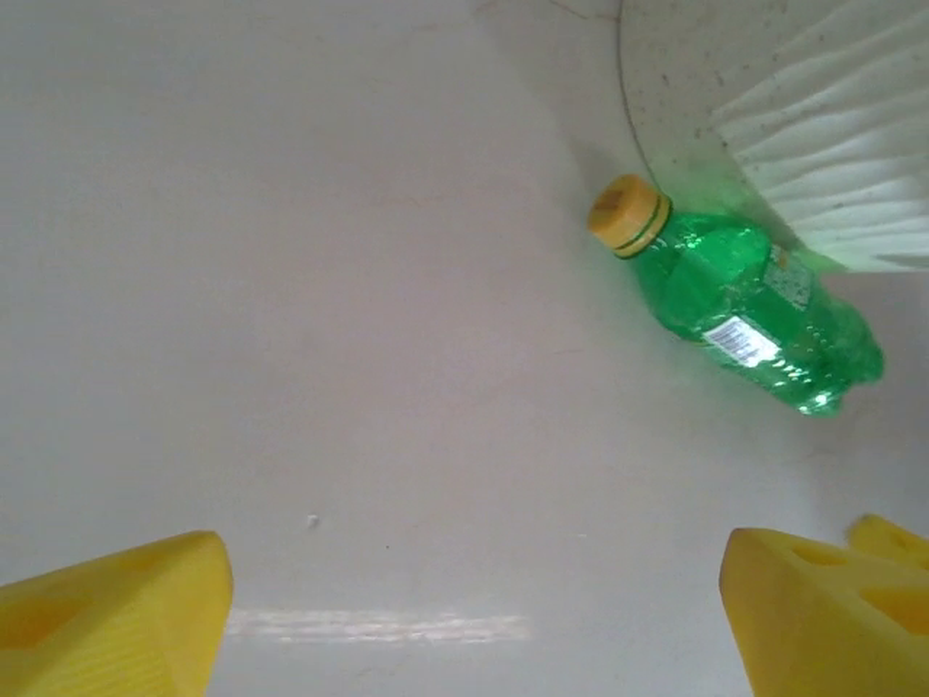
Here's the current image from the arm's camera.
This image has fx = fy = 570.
Q1. find the forward offset of the green bottle at (748, 311) from the fingertips along the tool axis
In cm, please. Tell me briefly.
A1. Around 15.2 centimetres forward.

Q2. gripper has to go left to reach the green bottle at (748, 311)? True or false?
A2. false

